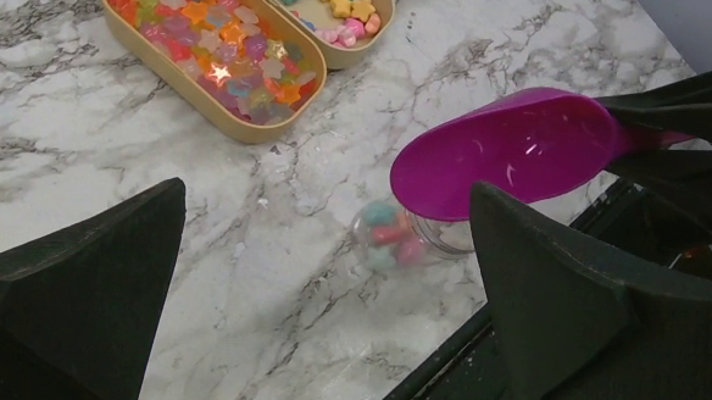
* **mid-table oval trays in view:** yes
